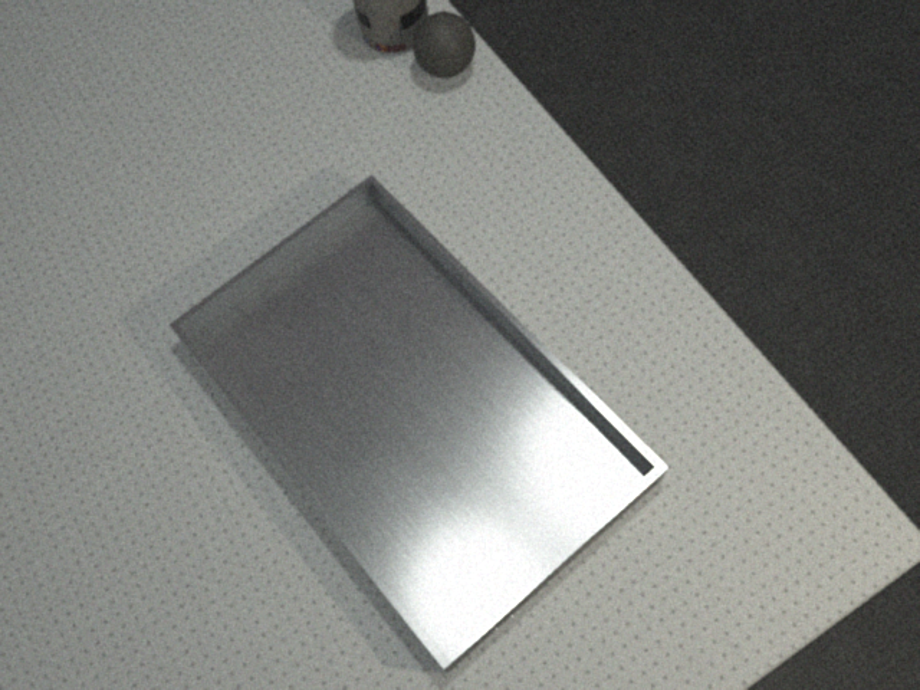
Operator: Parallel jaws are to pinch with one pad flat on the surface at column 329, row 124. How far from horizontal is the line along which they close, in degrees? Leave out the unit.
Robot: 90
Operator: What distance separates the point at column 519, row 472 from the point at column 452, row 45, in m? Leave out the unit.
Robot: 0.376
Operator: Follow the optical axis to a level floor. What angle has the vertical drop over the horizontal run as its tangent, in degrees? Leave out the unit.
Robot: 65
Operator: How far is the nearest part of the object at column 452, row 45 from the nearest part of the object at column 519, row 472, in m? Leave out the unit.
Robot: 0.120
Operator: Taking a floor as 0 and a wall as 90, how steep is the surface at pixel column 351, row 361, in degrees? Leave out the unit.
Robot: 0
